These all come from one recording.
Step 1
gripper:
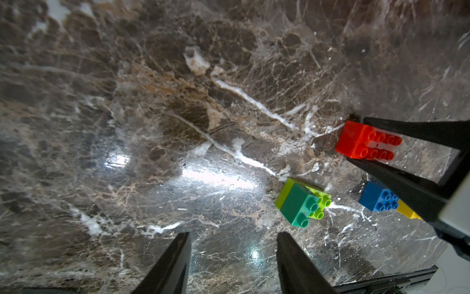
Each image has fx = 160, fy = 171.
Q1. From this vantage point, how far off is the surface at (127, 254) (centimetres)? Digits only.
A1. 13.4

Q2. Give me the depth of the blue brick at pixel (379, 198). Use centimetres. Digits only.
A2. 20.8

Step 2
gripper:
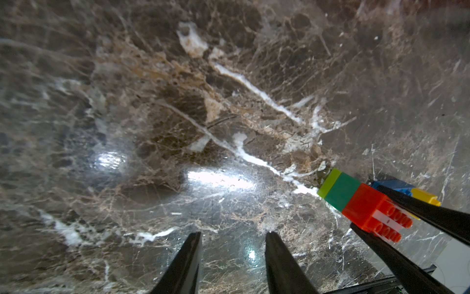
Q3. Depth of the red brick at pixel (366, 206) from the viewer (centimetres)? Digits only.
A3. 13.8

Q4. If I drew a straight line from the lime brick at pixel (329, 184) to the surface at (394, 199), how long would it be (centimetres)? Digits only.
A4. 4.8

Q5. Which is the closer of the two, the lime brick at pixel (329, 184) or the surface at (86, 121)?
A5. surface at (86, 121)

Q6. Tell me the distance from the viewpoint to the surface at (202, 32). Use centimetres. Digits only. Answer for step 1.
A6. 10.2

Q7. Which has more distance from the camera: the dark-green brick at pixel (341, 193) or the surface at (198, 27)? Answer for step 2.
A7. dark-green brick at pixel (341, 193)

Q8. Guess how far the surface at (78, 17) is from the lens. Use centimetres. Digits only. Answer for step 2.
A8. 7.2

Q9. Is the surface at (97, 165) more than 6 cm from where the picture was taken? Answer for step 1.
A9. yes

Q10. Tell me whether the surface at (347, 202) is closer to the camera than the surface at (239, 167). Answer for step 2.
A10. no

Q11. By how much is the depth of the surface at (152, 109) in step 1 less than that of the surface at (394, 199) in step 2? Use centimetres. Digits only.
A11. 2.9

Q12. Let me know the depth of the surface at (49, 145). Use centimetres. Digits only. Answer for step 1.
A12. 9.4

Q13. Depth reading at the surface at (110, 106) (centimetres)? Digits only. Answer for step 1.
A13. 9.8

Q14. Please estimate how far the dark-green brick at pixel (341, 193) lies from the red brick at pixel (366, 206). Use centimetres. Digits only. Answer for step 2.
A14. 2.1

